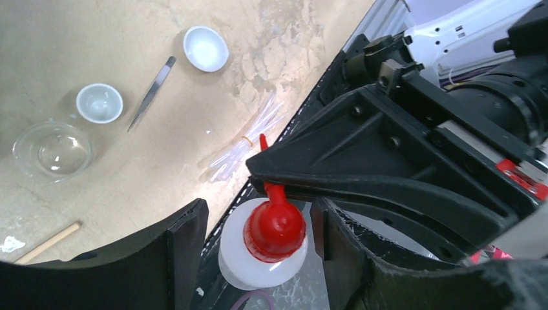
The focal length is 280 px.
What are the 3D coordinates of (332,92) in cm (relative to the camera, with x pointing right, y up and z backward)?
(10.6, 12.7, -54.0)

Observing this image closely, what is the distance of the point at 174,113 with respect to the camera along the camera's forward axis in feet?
1.28

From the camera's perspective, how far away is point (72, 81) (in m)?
0.33

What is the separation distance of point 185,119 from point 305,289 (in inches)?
13.92

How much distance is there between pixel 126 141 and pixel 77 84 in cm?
8.6

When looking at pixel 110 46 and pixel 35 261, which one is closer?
pixel 35 261

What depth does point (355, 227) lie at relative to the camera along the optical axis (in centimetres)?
10.1

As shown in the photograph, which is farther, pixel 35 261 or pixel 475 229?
pixel 35 261

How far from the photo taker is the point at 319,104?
20.80 inches

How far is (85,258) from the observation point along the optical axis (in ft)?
0.23

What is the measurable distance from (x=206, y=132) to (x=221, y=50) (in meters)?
0.12

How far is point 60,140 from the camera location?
0.32m

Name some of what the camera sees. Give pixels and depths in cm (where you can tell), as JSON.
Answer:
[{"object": "wooden stick", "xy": [48, 242], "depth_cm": 30.5}, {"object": "clear glass dish", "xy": [52, 150]}, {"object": "red cap", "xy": [274, 226], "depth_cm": 13.8}]

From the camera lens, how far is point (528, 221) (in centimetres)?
11.4

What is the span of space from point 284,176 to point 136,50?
0.33 metres

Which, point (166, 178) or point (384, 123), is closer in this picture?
point (384, 123)

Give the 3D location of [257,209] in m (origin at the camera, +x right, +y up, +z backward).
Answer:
(-0.011, -0.028, -0.149)

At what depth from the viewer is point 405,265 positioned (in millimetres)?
65
